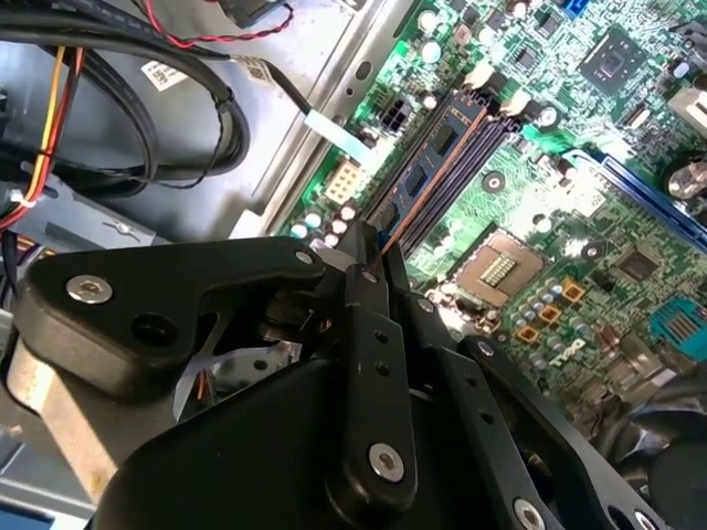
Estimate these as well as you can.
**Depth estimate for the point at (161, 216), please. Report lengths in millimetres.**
about 252 mm

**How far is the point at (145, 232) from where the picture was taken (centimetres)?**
about 19.3 cm

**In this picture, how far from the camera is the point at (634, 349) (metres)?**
about 0.272 m

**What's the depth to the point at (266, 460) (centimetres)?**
about 6.2 cm

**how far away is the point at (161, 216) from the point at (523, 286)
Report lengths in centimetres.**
about 21.5 cm

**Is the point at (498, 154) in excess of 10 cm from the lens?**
yep

